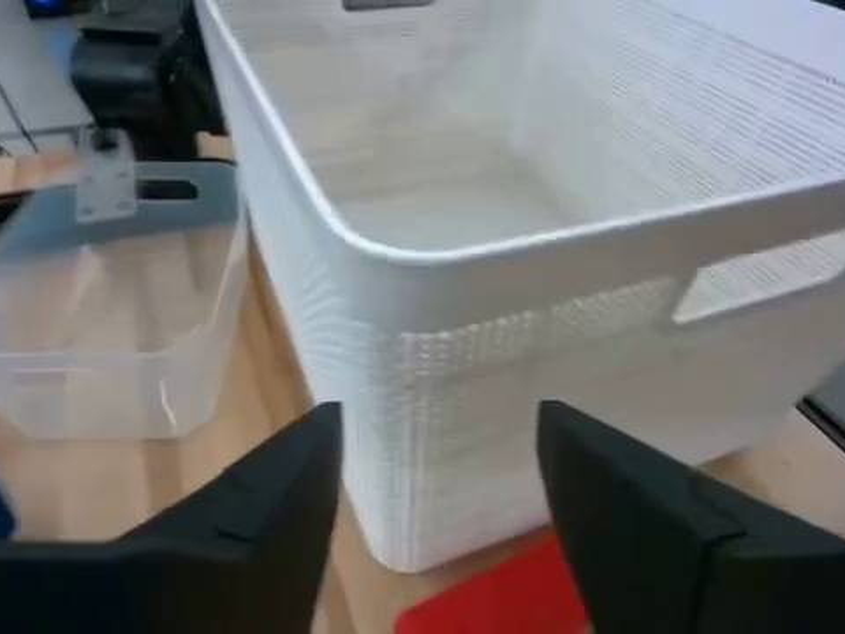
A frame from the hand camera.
### the pink-red cylinder seen at (502, 596) relative to the jaws, all three axes please
a: left by 38 mm / down by 143 mm / forward by 97 mm
b: right by 38 mm / up by 143 mm / forward by 97 mm
c: right by 38 mm / down by 143 mm / forward by 97 mm
d: left by 38 mm / up by 143 mm / forward by 97 mm
c

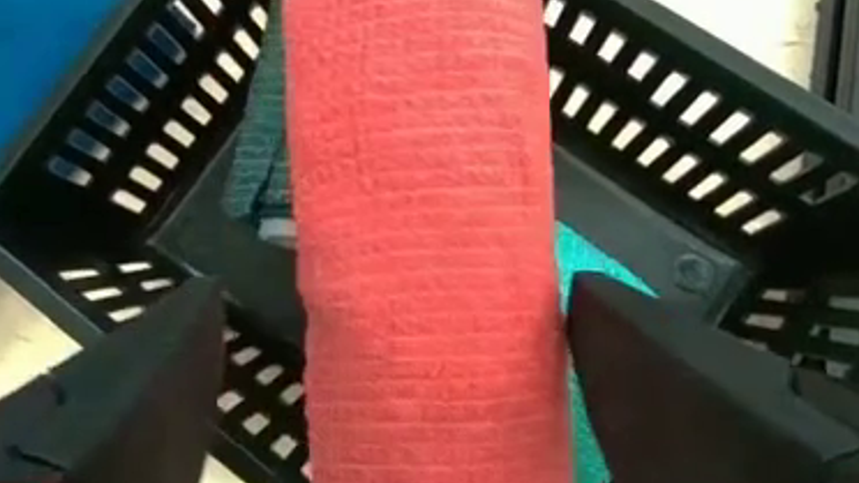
### the small black slotted crate seen at (162, 102) relative to the jaws, all three axes please
a: right by 52 mm / up by 14 mm / forward by 71 mm
b: left by 52 mm / up by 14 mm / forward by 71 mm
b

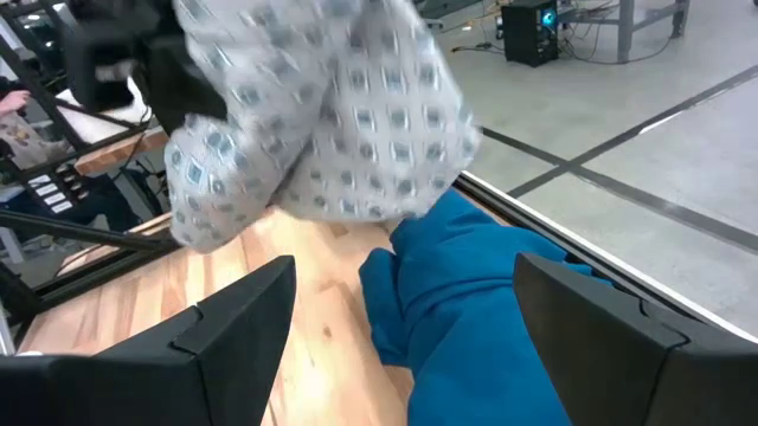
### the teal garment seen at (474, 309) relative to the jaws, all three axes please
a: left by 71 mm / up by 137 mm / forward by 183 mm
b: right by 71 mm / up by 137 mm / forward by 183 mm
c: right by 71 mm / down by 137 mm / forward by 183 mm
d: left by 71 mm / down by 137 mm / forward by 183 mm
c

